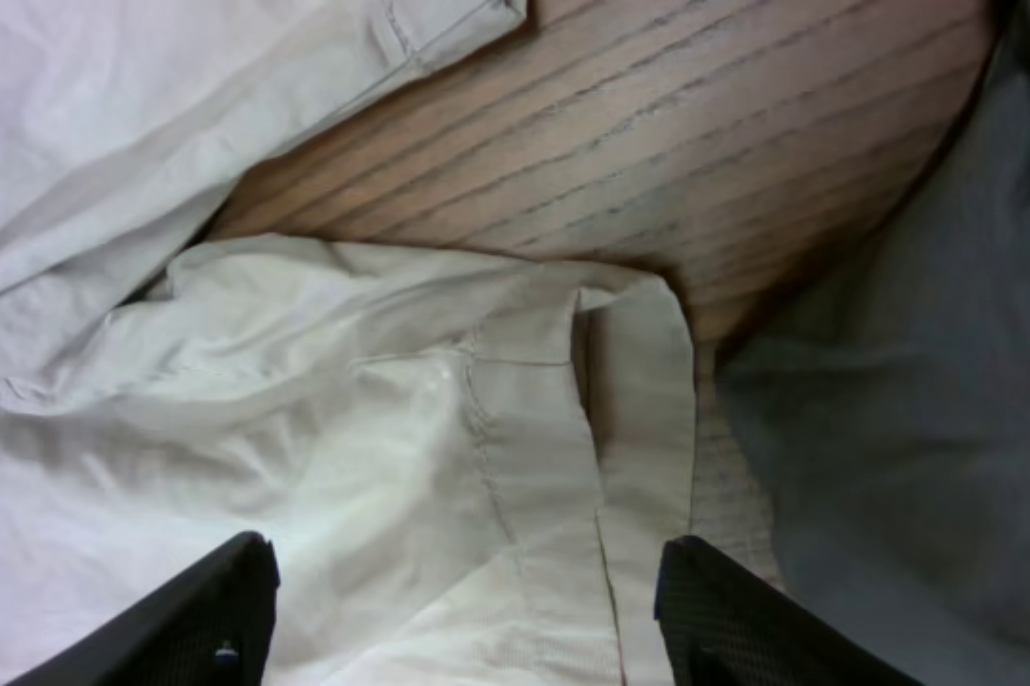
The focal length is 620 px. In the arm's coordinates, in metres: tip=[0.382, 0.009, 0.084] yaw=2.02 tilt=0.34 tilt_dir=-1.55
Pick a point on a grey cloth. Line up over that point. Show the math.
Grey cloth: pixel (901, 389)
Going straight down, the gripper lands at: (561, 382)
Offset right in the image ~ 0.077 m
Offset up in the image ~ 0.012 m
Image right, in the arm's axes = (cos(yaw), sin(yaw)) = (cos(2.02), sin(2.02)) = (-0.434, 0.901)
Image up, in the arm's axes = (-sin(yaw), cos(yaw)) = (-0.901, -0.434)
Move = offset right * image right + offset up * image up = 0.077 * (-0.434, 0.901) + 0.012 * (-0.901, -0.434) = (-0.044, 0.064) m
Goal = tip + move = (0.382, 0.009) + (-0.044, 0.064) = (0.338, 0.073) m
Distance to move = sqrt((-0.044)**2 + 0.064**2) = 0.078 m
Lined up before moving (within 0.02 m)? 0.078 >= 0.02, so no
